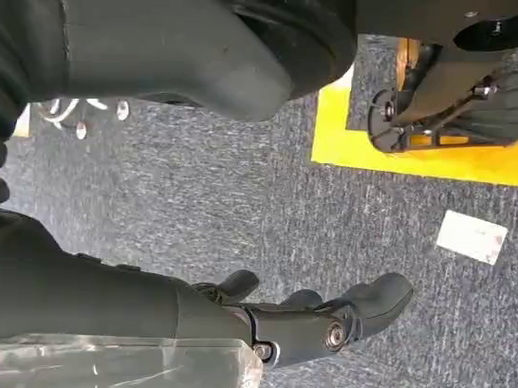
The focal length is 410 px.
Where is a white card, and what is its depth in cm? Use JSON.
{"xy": [470, 236], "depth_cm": 57.0}
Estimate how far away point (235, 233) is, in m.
0.817
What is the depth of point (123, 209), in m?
1.015
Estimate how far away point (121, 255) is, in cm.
103.8
